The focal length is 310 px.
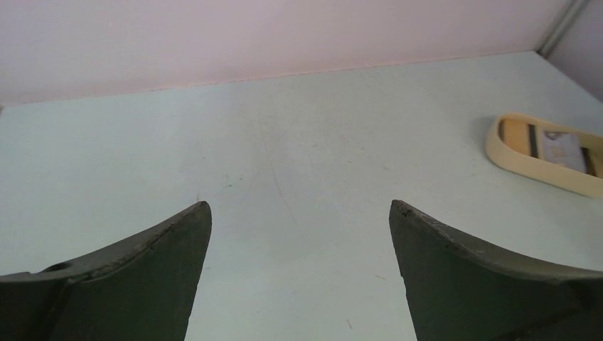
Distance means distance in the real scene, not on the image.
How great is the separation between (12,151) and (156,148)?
0.215 m

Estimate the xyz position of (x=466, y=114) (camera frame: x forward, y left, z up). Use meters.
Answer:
(0.566, -0.305, 0.107)

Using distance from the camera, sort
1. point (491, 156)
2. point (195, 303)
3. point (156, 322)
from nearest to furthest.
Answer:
point (156, 322)
point (195, 303)
point (491, 156)

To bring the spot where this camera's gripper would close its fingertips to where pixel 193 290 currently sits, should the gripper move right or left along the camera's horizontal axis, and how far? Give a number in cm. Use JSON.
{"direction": "left", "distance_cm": 4.3}

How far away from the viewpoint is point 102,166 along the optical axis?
0.455 m

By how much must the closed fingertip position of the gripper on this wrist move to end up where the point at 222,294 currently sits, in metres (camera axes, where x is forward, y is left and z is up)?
(0.198, 0.090, -0.123)

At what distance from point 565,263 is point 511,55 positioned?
525 mm

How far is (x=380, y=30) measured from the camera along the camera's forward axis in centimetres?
59.7

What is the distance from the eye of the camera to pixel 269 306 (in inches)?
13.42

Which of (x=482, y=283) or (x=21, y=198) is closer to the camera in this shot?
(x=482, y=283)

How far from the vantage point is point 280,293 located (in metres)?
0.350

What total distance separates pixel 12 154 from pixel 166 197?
0.861 ft

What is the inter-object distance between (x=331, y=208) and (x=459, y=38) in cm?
51.2

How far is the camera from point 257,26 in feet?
1.750

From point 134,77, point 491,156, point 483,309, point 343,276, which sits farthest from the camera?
point 134,77

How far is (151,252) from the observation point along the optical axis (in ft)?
0.296

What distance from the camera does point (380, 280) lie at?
1.193 feet

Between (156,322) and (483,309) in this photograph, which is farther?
(156,322)

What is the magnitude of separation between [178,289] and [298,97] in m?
0.500

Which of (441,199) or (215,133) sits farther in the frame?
(215,133)

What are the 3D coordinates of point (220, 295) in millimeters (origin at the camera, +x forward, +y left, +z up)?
(346, 94, -142)

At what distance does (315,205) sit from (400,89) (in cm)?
32.6

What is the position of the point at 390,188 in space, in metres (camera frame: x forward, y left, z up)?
(0.450, -0.129, -0.025)

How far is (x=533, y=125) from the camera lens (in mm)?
498

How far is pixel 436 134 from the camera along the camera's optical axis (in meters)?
0.527

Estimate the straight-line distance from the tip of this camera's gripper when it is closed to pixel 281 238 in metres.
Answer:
0.255

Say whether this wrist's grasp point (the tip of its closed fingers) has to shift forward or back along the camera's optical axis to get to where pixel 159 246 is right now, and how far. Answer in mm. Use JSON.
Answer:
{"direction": "back", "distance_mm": 54}
